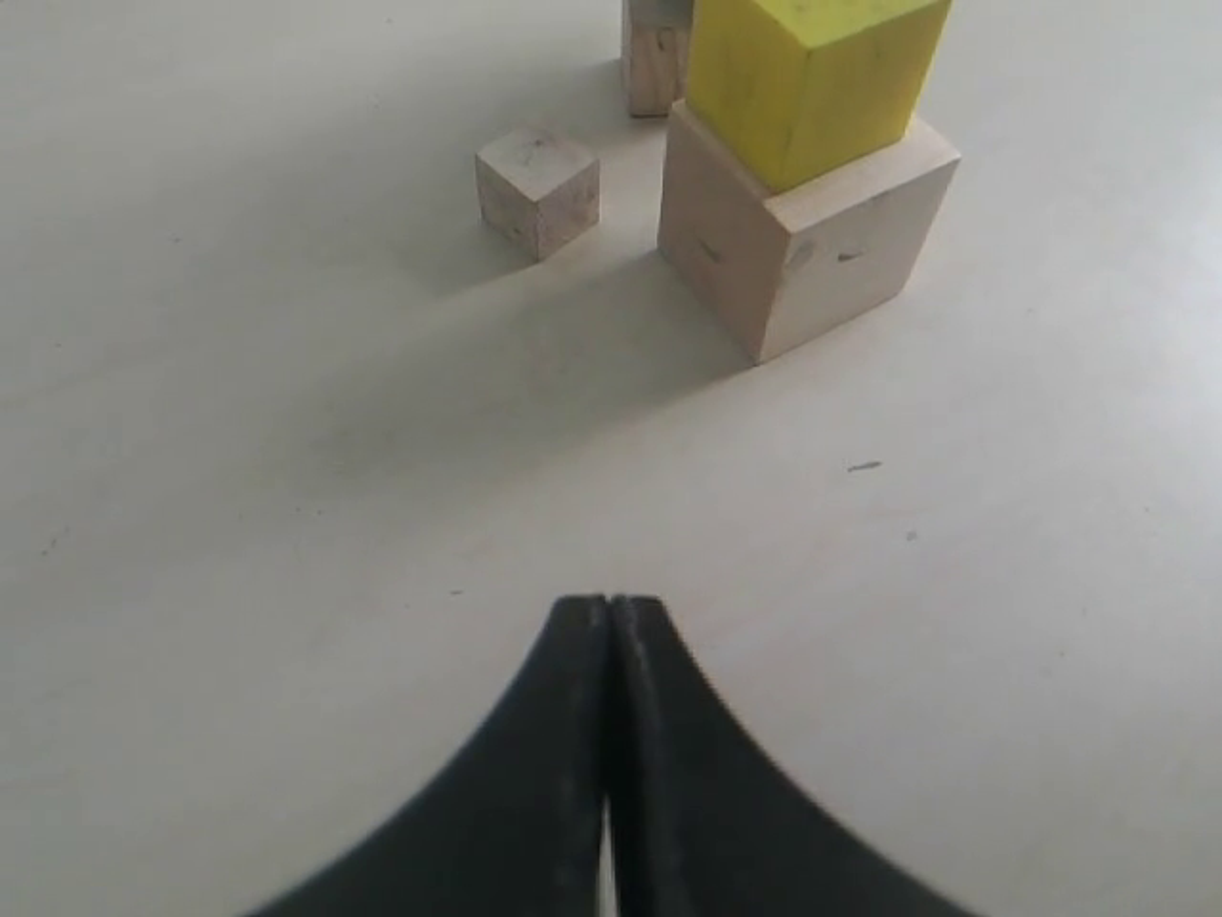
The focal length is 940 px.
### Determine whether the small wood cube seen at (537, 180) is wider than 4.3 centimetres. Answer yes or no.
yes

### How much distance lies between the yellow cube seen at (808, 85) and the small wood cube seen at (537, 180), point to point? Give it in centimeters. Answer in a sentence.
The Euclidean distance from the yellow cube seen at (808, 85) to the small wood cube seen at (537, 180) measures 14 centimetres.

### Which is farther out, the small wood cube seen at (537, 180) or the yellow cube seen at (808, 85)? Answer in a sentence.
Ranking the small wood cube seen at (537, 180) and the yellow cube seen at (808, 85) by depth, the farther comes out as the small wood cube.

